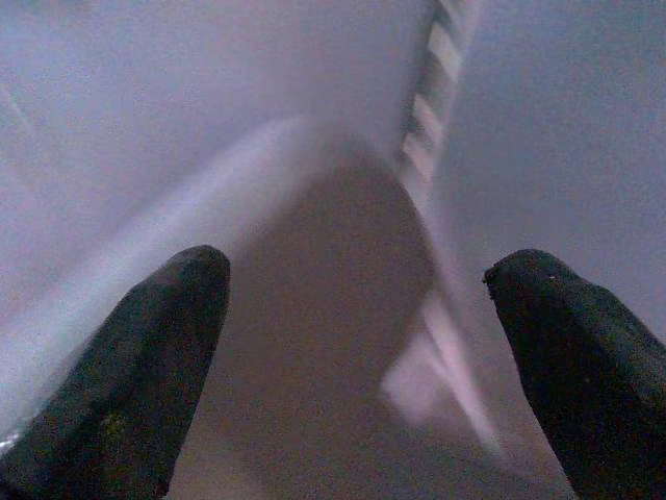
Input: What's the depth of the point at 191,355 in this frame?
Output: 78 millimetres.
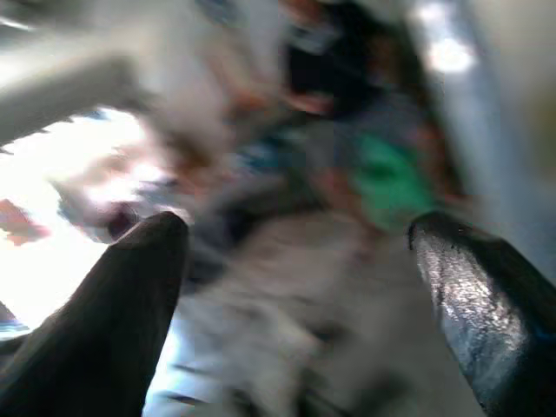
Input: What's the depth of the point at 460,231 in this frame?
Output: 81 millimetres.
